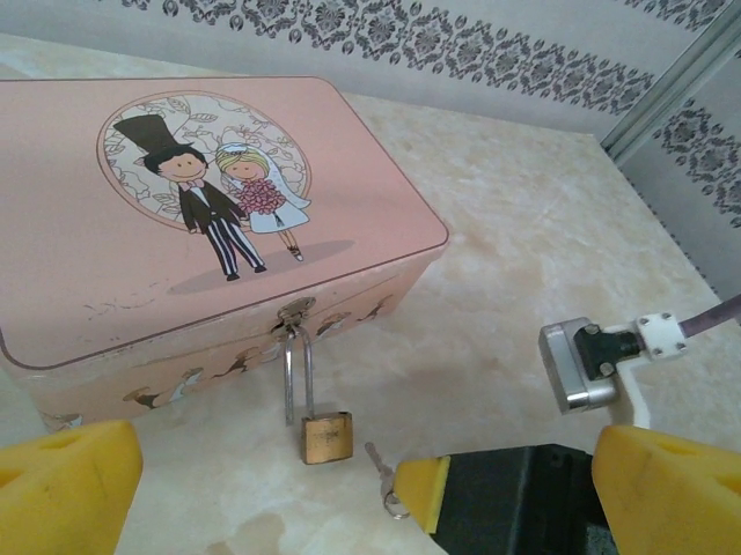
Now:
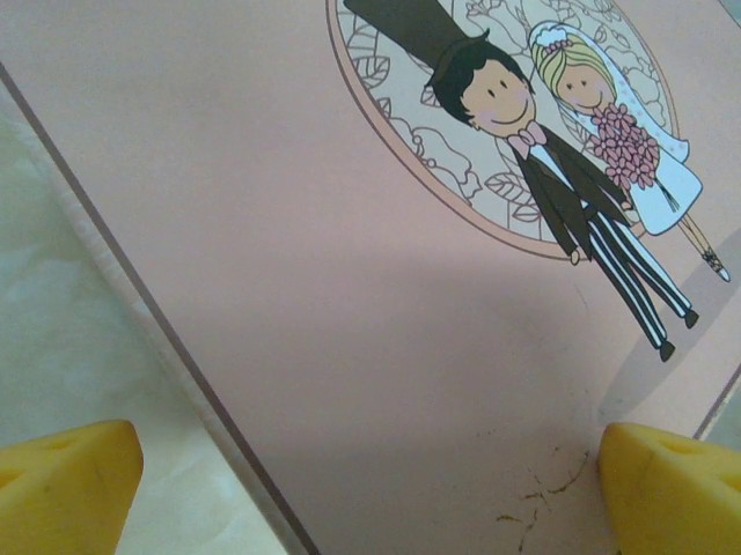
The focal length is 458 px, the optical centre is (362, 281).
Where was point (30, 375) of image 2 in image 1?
out of view
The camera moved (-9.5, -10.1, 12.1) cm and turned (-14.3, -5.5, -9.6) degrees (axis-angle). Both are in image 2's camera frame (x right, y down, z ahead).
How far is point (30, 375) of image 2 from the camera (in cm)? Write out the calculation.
Same point in image 1: out of view, so can't triangulate
Depth by eye ≈ 13.5 cm
